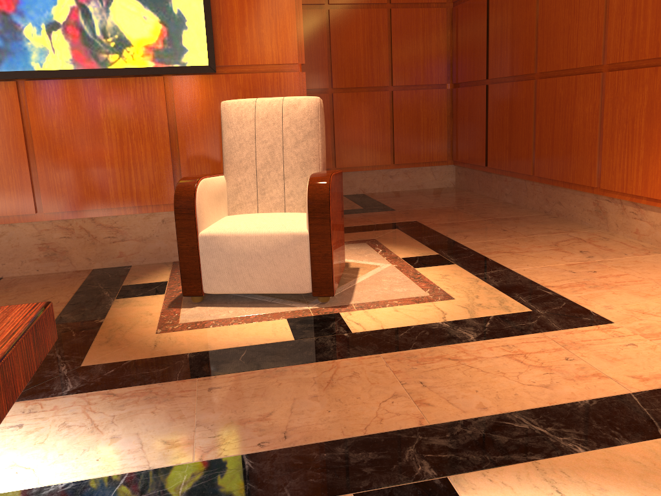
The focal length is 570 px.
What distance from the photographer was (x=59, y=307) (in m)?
2.80

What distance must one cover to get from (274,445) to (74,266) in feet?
7.83

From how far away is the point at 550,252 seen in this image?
11.1ft

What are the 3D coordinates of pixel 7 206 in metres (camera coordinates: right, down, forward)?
(-1.86, -0.11, 3.29)

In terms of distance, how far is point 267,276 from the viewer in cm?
266

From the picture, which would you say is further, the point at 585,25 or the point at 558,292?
the point at 585,25

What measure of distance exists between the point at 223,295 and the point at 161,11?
1639 mm

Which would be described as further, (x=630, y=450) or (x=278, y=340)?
(x=278, y=340)

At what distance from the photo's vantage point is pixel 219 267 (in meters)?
2.68

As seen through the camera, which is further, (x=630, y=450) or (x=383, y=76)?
(x=383, y=76)

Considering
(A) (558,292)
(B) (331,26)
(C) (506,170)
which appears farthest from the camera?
(B) (331,26)

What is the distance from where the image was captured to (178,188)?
267cm

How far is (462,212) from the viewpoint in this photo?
15.6 feet

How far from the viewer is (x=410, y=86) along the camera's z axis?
591cm

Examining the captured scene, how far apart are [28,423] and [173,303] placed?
3.57 feet

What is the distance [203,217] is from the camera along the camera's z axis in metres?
2.70

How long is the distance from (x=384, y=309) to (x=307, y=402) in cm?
86

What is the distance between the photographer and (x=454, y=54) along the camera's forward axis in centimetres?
587

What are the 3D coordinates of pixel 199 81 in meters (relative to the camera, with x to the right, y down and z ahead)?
(-0.78, -0.85, 3.38)

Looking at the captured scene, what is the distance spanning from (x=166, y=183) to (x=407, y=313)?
1.75 m

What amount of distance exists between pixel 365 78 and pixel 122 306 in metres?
3.79

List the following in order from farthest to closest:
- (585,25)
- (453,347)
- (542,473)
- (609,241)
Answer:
(585,25)
(609,241)
(453,347)
(542,473)

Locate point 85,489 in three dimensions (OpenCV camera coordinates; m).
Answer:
(-0.61, 0.65, 1.41)
